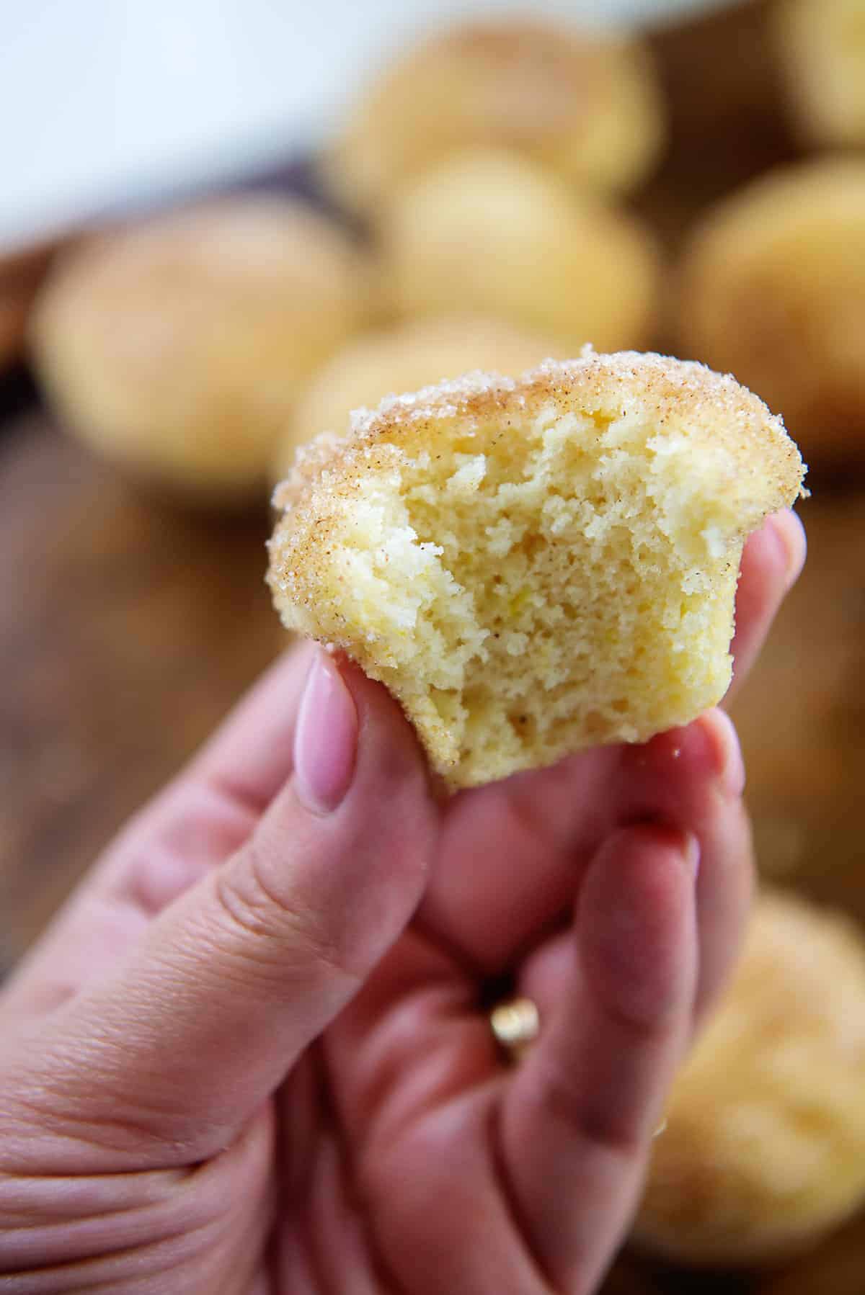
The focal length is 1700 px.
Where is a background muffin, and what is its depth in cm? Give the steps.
Location: (504, 109)
Endpoints: (344, 127), (658, 91)
Span in pixels = sqrt((658 - 344)^2 + (127 - 91)^2) = 316 px
Physical span ≈ 6.0 cm
Depth = focal length * physical span / span in pixels = 1700 * 6.0 / 316 = 32.3 cm
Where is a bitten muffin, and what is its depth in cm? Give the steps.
Location: (537, 552)
Endpoints: (284, 618), (798, 482)
Span in pixels = sqrt((798 - 284)^2 + (618 - 482)^2) = 532 px
Physical span ≈ 4.2 cm
Depth = focal length * physical span / span in pixels = 1700 * 4.2 / 532 = 13.4 cm
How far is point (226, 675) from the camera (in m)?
0.263
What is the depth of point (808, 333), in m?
0.261
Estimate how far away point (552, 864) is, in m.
0.179
